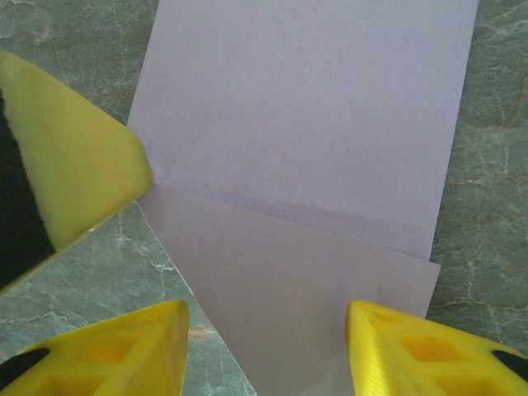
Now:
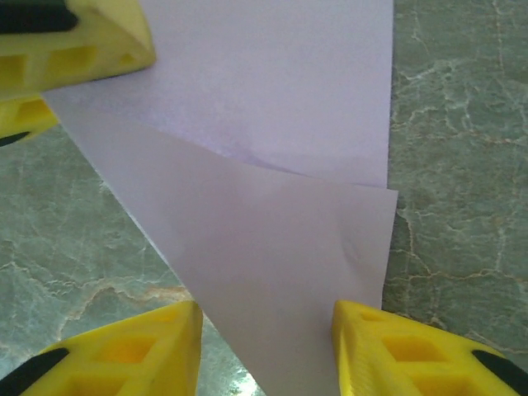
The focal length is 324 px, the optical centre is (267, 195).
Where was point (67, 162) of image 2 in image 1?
hidden
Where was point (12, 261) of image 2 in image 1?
[51, 310]
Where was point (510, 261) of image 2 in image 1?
[479, 289]
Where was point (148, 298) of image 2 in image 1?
hidden
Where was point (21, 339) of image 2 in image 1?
hidden
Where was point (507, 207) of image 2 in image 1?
[473, 241]
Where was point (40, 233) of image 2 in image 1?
[71, 285]
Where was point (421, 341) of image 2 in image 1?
on the gripper
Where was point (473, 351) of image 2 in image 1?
on the gripper
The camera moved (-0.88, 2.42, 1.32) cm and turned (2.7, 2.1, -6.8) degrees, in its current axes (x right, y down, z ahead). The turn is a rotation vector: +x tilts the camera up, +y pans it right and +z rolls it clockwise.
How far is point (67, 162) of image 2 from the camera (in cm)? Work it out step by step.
In image 1: hidden, so can't triangulate
Depth by eye ≈ 14.4 cm
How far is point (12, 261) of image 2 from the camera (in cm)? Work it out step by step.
In image 1: (51, 310)
Lens distortion: small
Without the rotation = (51, 310) rotated by (-2.7, -2.1, 6.8) degrees = (16, 302)
Parallax in y = 302 - 261 = 41 px
Pixels from centre = 302 - 195 = 107 px
Depth = (focal length × move down - pixels from centre × move ahead) / parallax = (324 × 2.42 - 107 × 1.32) / 41 = (784.08 - 141.24) / 41 = 642.84 / 41 = 15.7 cm
